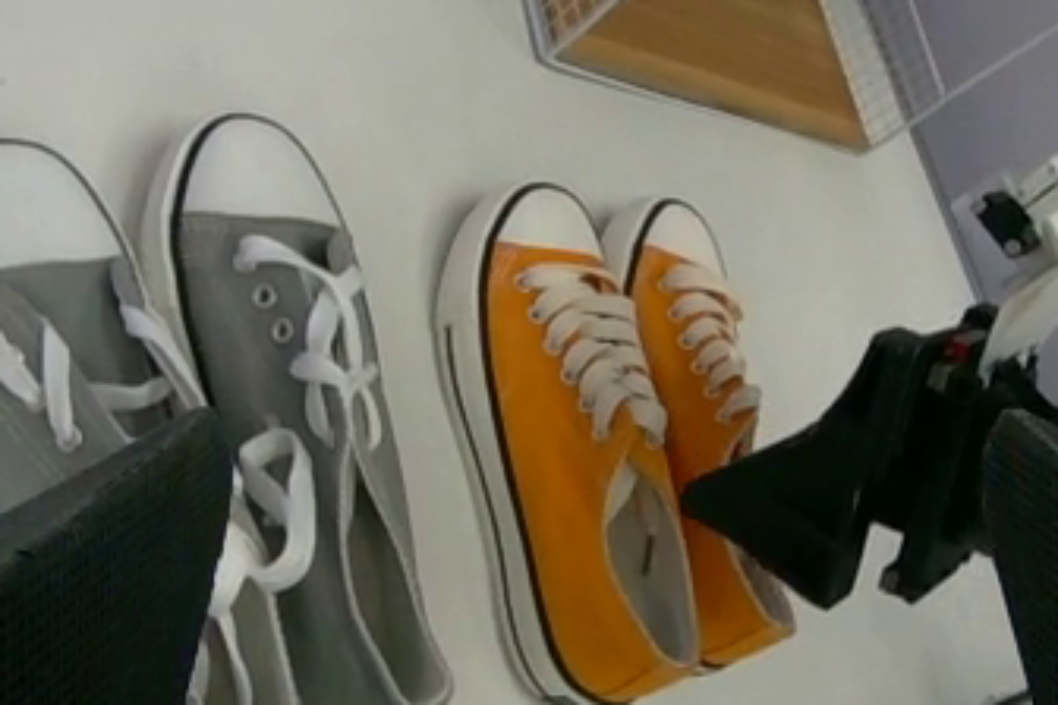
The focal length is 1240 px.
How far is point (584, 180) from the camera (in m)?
0.68
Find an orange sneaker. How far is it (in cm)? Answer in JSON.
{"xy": [555, 410], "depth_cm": 53.5}
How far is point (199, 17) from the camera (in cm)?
55.0
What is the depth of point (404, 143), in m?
0.60
